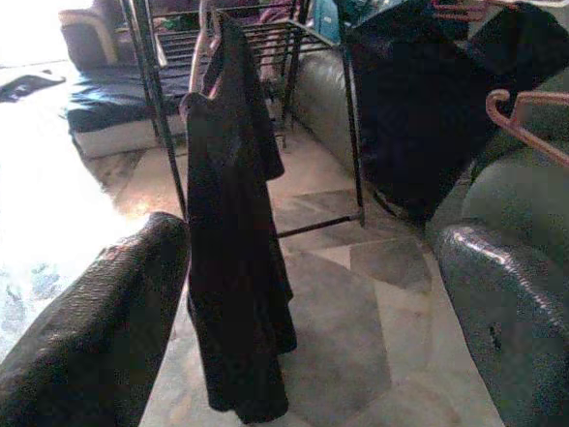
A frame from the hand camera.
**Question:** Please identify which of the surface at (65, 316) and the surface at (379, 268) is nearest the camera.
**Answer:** surface at (65, 316)

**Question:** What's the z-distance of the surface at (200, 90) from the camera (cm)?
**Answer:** 45.5

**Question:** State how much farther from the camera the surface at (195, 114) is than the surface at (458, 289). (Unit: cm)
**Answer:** 32.2

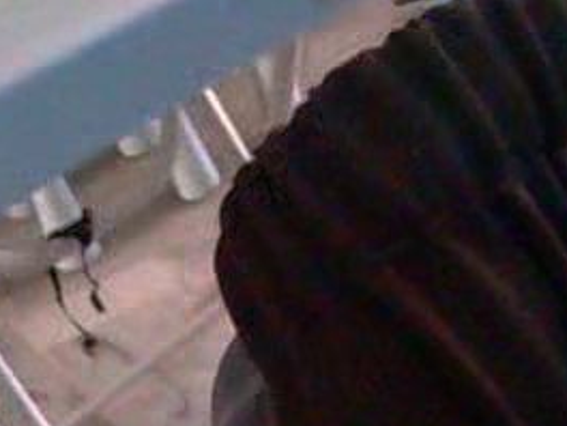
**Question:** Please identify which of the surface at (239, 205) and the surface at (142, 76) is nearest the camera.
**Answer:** surface at (239, 205)

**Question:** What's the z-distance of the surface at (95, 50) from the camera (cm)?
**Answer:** 30.5

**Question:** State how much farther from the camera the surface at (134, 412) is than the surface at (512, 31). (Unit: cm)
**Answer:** 110.9

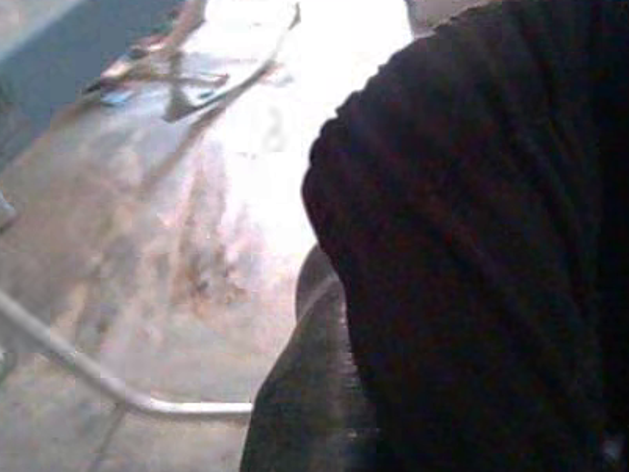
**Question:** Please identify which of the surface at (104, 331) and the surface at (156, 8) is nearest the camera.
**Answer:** surface at (156, 8)

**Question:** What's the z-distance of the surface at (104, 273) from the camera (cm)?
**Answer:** 125.4

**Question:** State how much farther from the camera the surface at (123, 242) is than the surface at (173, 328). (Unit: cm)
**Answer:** 18.9

